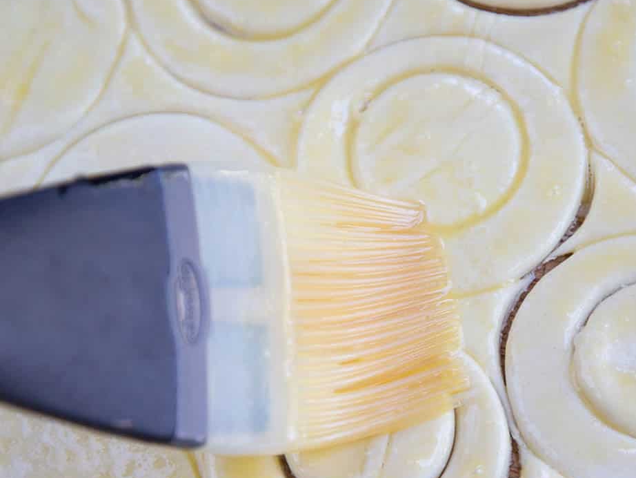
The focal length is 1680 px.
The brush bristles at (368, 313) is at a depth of 31 cm.
